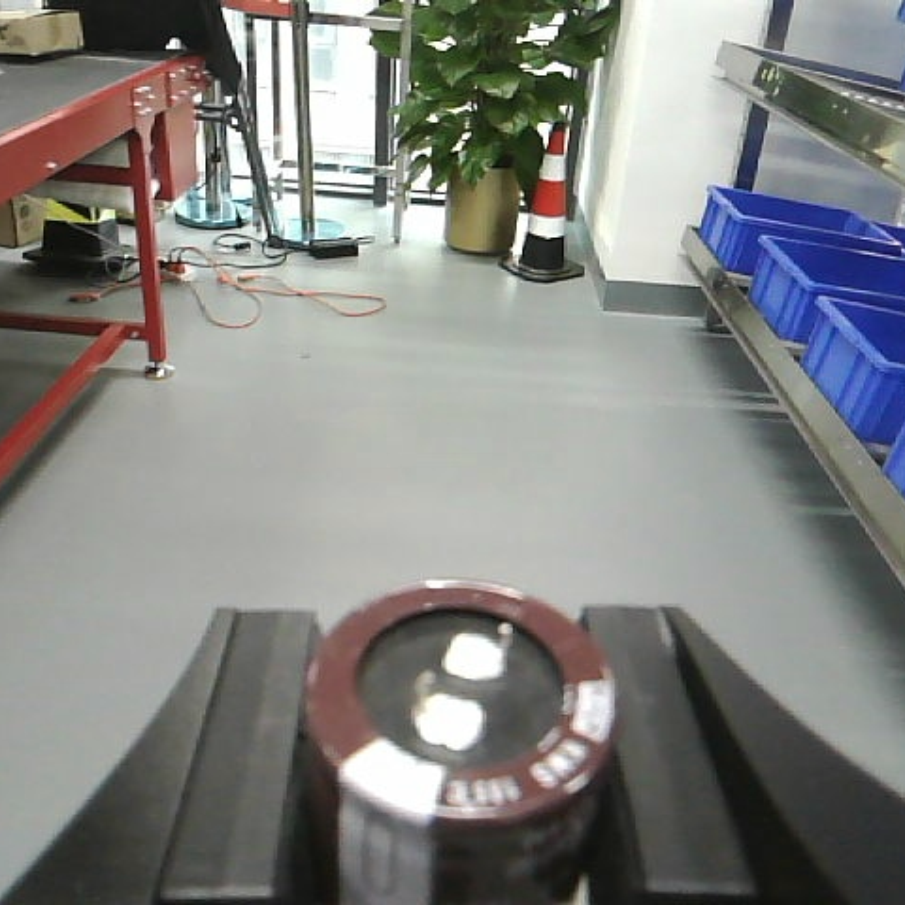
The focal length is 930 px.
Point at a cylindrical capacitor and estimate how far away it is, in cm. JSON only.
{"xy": [457, 726], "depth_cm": 9.0}
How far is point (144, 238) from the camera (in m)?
2.299
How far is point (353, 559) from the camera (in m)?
1.851
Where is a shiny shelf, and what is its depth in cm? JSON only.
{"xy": [860, 123], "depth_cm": 178.9}
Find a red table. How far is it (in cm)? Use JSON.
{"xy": [14, 181], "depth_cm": 165.2}
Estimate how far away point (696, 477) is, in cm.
219.0
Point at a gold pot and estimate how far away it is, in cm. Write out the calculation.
Location: (487, 212)
Opposite edges: (476, 253), (485, 172)
Span in pixels = √((485 − 476)² + (253 − 172)²) = 81 px
Real span ≈ 28.7 cm
Depth = focal length × real span ÷ span in pixels = 930 × 28.7 ÷ 81 = 329.5 cm
